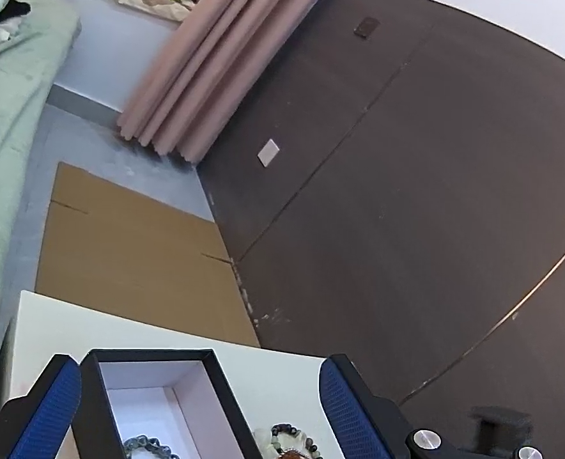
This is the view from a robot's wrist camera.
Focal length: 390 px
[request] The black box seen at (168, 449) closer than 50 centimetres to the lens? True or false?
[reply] True.
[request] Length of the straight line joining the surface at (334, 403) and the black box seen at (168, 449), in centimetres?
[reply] 20.1 centimetres.
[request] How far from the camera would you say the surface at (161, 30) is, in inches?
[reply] 56.0 inches.
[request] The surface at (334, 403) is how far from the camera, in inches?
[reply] 4.0 inches.
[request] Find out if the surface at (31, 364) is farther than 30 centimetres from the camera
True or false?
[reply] False.
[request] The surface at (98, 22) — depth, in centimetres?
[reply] 129.2 centimetres.
